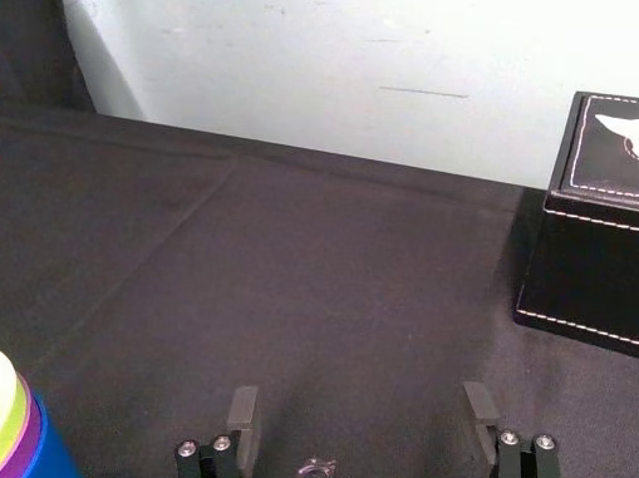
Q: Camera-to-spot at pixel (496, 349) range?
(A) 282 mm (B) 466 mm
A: (A)
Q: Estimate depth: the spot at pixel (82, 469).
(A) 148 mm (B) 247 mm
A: (B)
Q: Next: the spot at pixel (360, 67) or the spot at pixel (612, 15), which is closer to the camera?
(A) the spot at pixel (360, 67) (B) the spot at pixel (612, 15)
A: (B)
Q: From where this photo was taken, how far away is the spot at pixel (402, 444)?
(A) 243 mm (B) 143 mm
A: (A)
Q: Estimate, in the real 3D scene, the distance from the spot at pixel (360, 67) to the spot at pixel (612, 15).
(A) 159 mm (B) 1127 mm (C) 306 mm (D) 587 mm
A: (C)
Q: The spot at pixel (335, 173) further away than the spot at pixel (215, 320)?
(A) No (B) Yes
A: (B)
